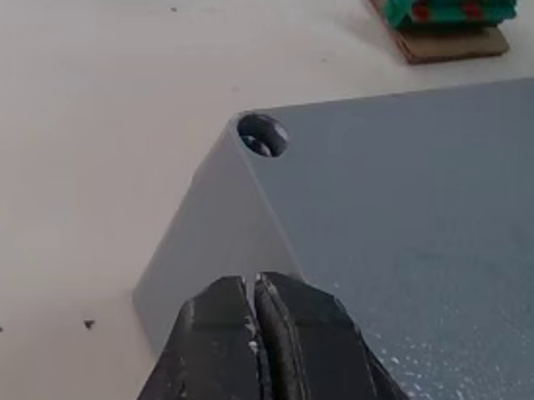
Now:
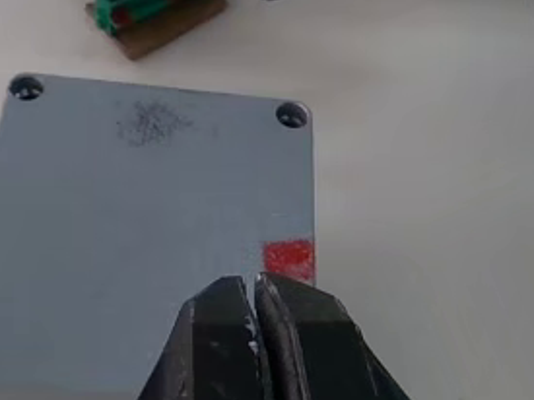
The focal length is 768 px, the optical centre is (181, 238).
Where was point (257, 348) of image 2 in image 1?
on the gripper
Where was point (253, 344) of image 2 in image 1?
on the gripper
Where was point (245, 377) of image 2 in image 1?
on the gripper
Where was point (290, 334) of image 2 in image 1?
on the gripper
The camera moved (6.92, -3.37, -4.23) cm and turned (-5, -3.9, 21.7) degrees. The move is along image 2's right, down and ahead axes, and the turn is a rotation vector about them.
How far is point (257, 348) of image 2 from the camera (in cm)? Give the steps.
Match in image 1: it moves with the camera, so can't triangulate
Estimated depth ~ 7.5 cm
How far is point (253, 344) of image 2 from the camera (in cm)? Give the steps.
Match in image 1: it moves with the camera, so can't triangulate
Estimated depth ~ 7.4 cm
